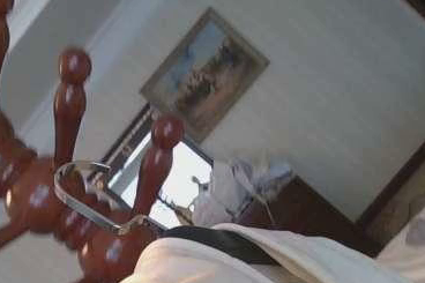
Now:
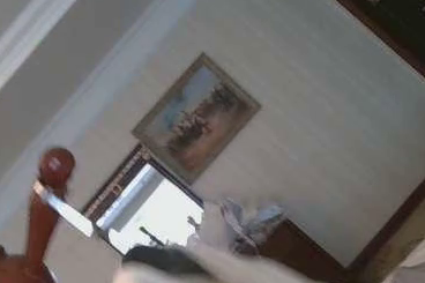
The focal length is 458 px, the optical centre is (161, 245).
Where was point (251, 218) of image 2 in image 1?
[261, 176]
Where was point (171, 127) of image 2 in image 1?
[179, 86]
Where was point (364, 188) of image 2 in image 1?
[372, 144]
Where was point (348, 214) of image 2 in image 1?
[355, 170]
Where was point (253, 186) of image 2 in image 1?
[262, 144]
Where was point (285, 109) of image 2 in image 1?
[294, 64]
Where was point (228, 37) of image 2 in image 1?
out of view
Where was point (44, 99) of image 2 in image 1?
[52, 60]
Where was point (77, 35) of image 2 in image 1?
out of view
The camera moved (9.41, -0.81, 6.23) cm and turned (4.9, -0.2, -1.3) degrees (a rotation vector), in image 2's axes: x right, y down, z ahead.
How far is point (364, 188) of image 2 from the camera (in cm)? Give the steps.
In image 1: (372, 144)
Lens distortion: small
Corrected for the turn = (372, 144) rotated by (-4.9, 0.2, 1.3) degrees = (373, 189)
Shift in x = 373 - 364 = 9 px, too small to triangulate
Depth by eye ≈ 338.9 cm
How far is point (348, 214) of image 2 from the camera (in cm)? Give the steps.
In image 1: (355, 170)
Lens distortion: small
Corrected for the turn = (355, 170) rotated by (-4.9, 0.2, 1.3) degrees = (356, 214)
Shift in x = 356 - 348 = 8 px, too small to triangulate
Depth by eye ≈ 339.4 cm
